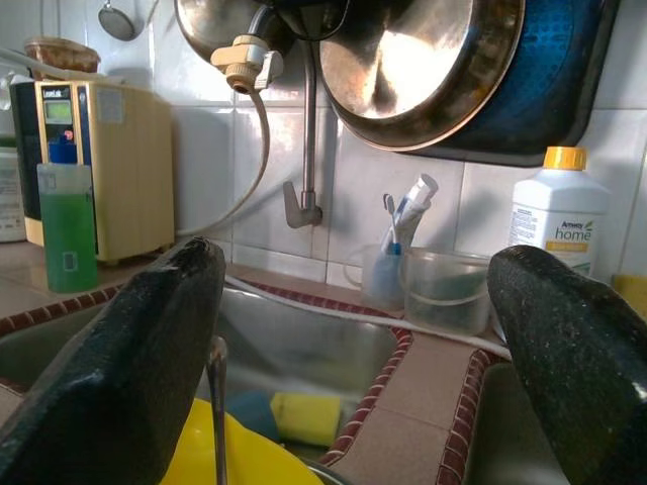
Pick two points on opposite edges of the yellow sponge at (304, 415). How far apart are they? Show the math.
True size ≈ 6.8 cm
Edge pixels: (302, 442), (307, 394)
Apparent size = √((307 - 302)² + (442 - 394)²) = 48 px
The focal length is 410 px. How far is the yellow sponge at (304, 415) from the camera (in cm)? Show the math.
Depth = focal length · true size / apparent size = 410 · 6.8 / 48 = 58.1 cm
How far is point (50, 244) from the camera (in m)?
0.548
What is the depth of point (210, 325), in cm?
9.0
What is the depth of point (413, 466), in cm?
28.4
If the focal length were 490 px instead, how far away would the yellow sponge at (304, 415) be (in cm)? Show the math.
Depth = focal length · true size / apparent size = 490 · 6.8 / 48 = 69.4 cm
